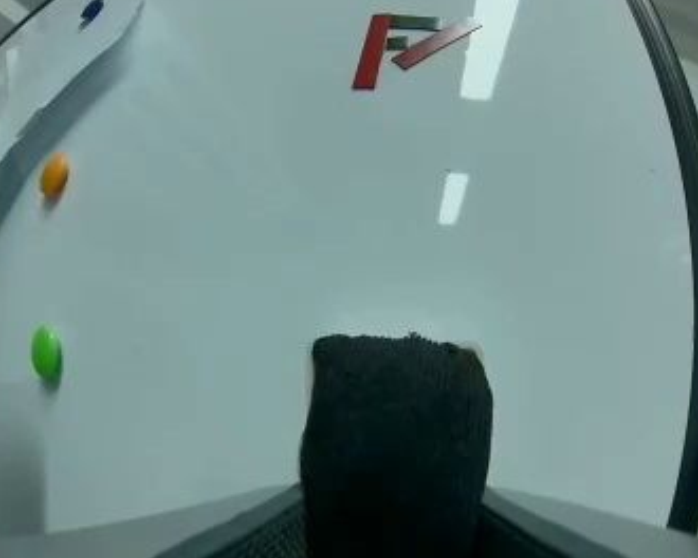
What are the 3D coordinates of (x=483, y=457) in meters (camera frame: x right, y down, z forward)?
(0.035, 0.047, 0.072)

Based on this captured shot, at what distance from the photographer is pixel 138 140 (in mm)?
169

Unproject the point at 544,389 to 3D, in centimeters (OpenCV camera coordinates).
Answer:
(7.0, 3.9, 9.7)

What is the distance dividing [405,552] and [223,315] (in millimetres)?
110

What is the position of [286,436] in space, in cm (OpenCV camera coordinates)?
(-2.5, 6.1, 11.5)

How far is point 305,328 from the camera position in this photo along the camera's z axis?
0.400 feet

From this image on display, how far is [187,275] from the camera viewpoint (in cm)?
14.0

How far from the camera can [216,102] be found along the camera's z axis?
160mm

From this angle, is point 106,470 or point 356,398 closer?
point 356,398

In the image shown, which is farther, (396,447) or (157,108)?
(157,108)

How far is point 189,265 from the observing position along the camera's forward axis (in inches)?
5.53

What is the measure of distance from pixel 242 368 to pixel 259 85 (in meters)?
0.139

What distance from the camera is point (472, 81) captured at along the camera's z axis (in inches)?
5.14

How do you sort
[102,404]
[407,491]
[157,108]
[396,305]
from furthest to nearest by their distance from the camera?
[157,108] > [102,404] > [396,305] > [407,491]

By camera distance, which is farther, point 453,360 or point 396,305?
point 396,305

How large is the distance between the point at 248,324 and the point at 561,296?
12.3 cm

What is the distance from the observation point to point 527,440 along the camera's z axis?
95 mm

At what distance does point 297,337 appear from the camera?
0.122 meters

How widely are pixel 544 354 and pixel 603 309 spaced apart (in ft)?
0.100

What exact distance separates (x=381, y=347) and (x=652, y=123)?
16.6cm

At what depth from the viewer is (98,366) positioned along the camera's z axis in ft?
0.471

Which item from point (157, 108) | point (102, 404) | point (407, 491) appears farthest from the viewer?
point (157, 108)

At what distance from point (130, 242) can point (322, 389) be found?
0.132 meters
